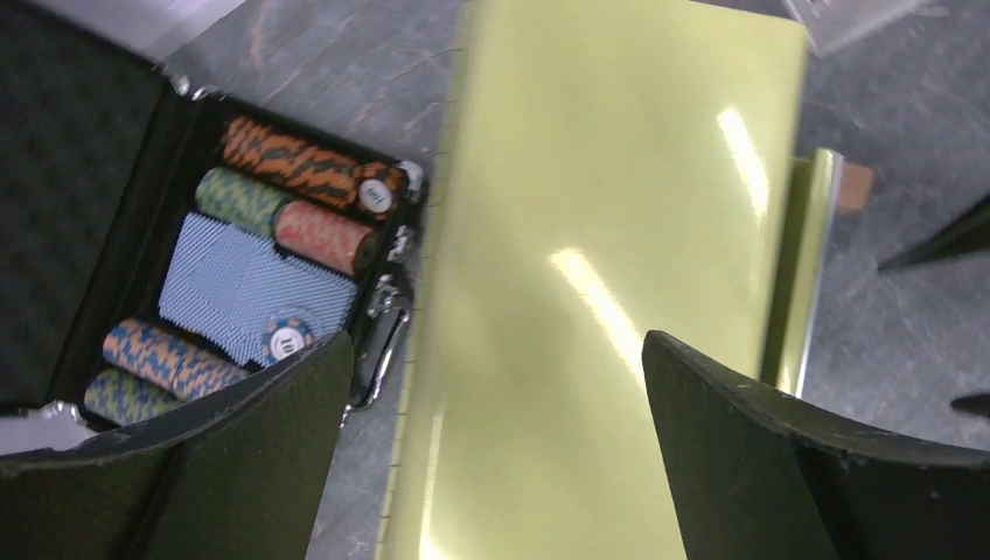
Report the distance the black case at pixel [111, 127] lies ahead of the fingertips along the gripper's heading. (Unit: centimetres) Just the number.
26.6
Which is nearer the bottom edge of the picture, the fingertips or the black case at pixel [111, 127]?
The fingertips.
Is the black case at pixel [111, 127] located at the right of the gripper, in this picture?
No.
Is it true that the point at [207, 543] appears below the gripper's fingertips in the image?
Yes.
